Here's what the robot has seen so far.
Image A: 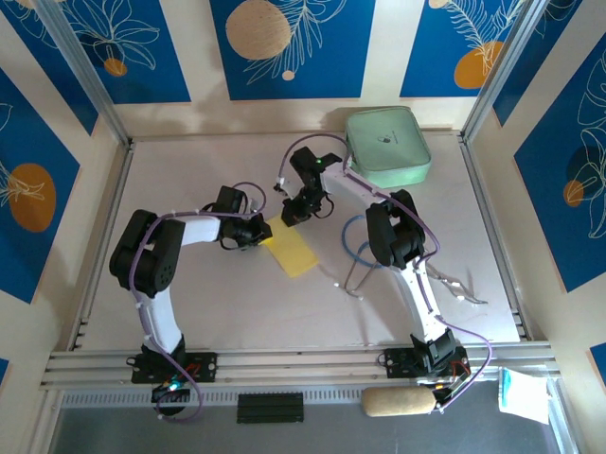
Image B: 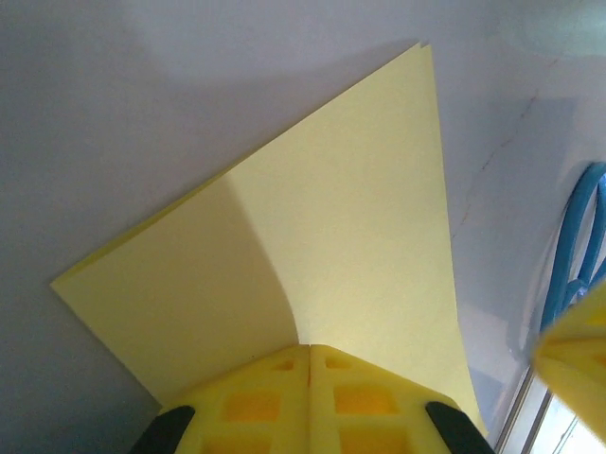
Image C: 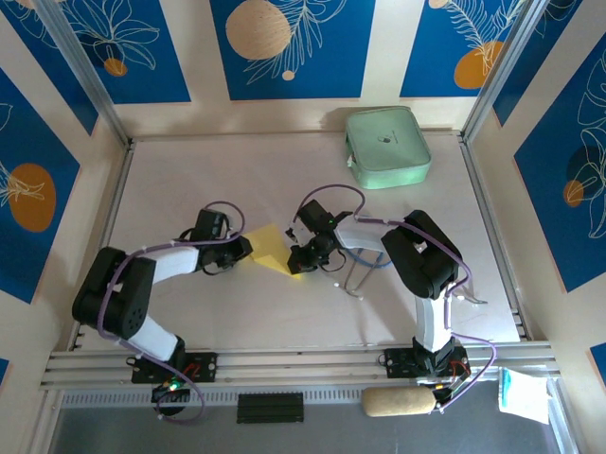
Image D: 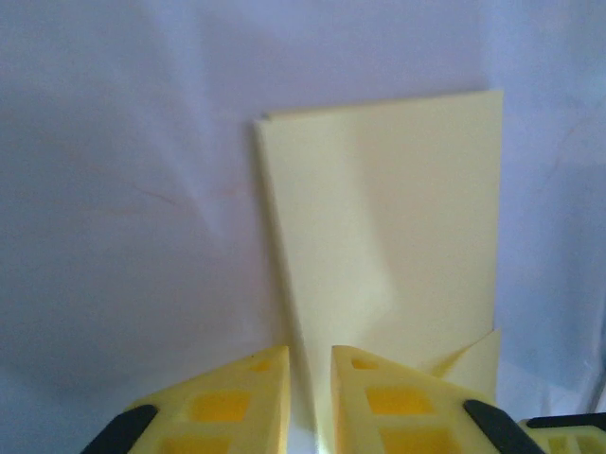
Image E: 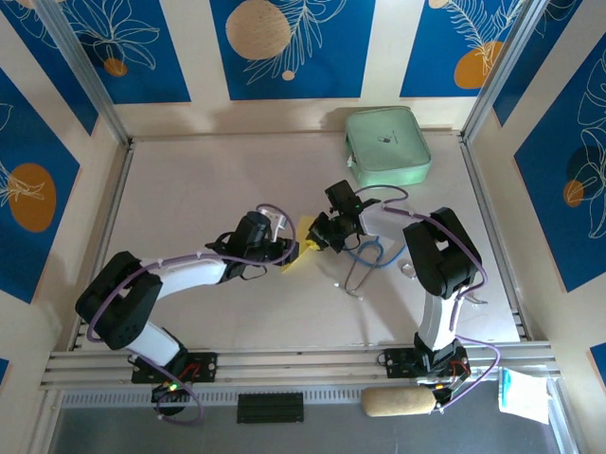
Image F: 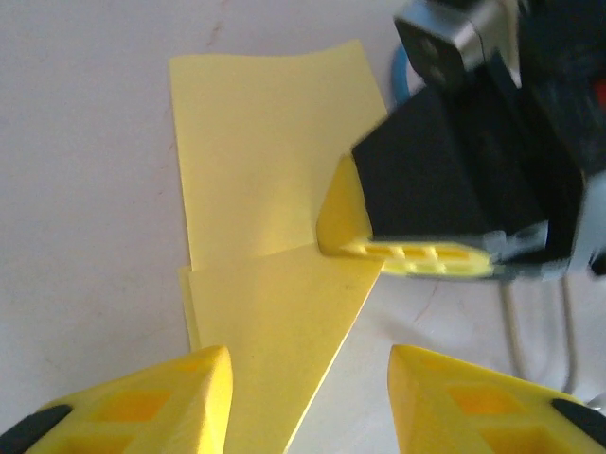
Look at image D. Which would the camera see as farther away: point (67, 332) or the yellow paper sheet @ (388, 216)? yellow paper sheet @ (388, 216)
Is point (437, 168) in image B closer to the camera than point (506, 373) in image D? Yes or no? Yes
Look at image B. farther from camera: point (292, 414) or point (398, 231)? point (398, 231)
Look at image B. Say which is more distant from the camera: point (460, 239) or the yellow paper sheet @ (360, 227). point (460, 239)
